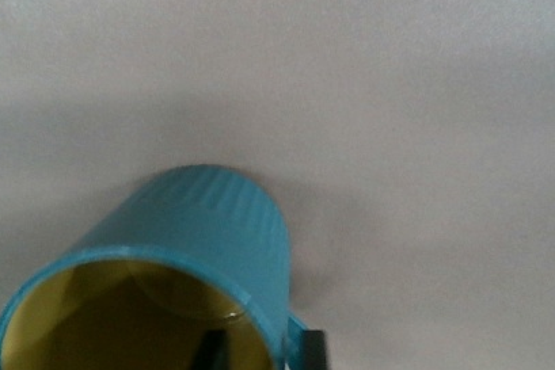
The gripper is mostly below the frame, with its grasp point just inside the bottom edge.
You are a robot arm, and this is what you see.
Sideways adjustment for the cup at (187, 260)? 19mm to the left.
